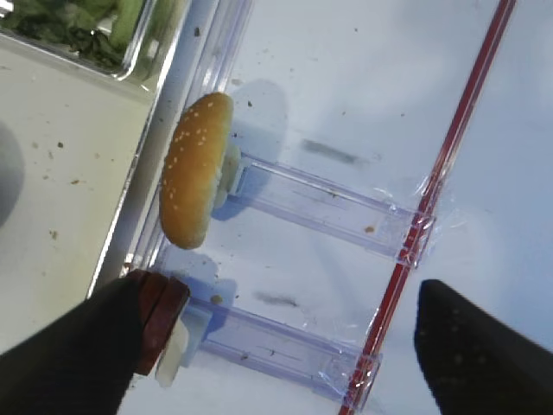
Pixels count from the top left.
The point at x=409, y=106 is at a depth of eleven inches.
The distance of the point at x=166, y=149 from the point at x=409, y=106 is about seven inches.
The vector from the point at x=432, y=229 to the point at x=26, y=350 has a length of ten inches.
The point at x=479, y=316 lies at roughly four inches from the camera.
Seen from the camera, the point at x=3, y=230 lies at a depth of eleven inches.
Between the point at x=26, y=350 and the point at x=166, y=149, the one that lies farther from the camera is the point at x=166, y=149.
